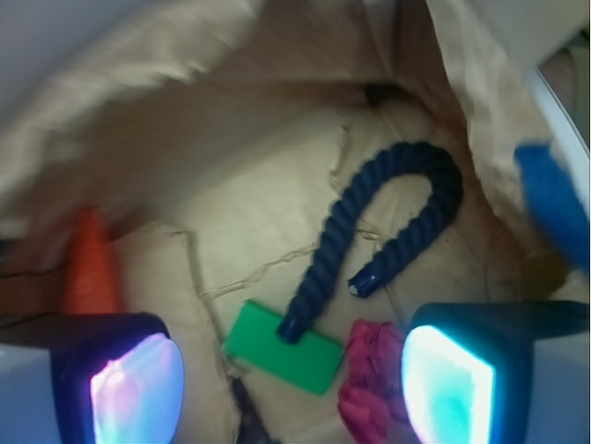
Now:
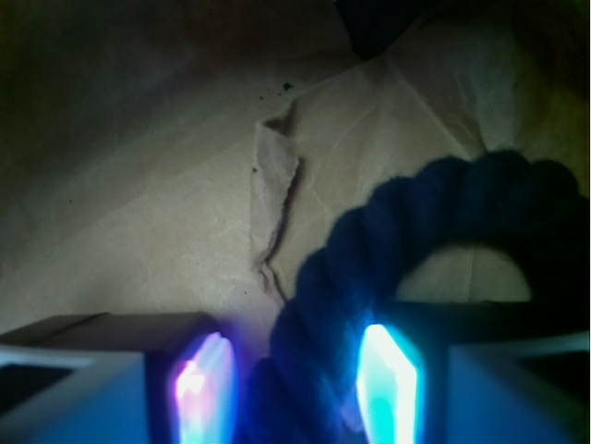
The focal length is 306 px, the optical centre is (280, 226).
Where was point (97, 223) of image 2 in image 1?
[268, 161]
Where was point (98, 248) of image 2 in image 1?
[268, 171]
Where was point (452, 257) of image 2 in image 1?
[395, 183]
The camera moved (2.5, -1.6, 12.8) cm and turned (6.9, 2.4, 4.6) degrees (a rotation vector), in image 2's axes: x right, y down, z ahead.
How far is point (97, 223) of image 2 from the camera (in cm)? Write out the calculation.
In image 1: (268, 161)
Lens distortion: small
Without the rotation = (268, 161) rotated by (-6.9, -2.4, -4.6) degrees = (252, 200)
Parallax in x = 252 − 97 = 155 px
Pixels from centre = 252 − 280 = -28 px
Depth = (focal length × move right − pixels from centre × move ahead) / parallax = (306 × 2.5 − (-28) × 12.8) / 155 = (765 − (-358.4)) / 155 = 1123.4 / 155 = 7.2 cm
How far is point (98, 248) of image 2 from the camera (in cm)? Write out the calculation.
In image 1: (268, 171)
Lens distortion: small
Without the rotation = (268, 171) rotated by (-6.9, -2.4, -4.6) degrees = (253, 210)
Parallax in x = 253 − 98 = 155 px
Pixels from centre = 253 − 280 = -27 px
Depth = (focal length × move right − pixels from centre × move ahead) / parallax = (306 × 2.5 − (-27) × 12.8) / 155 = (765 − (-345.6)) / 155 = 1110.6 / 155 = 7.2 cm
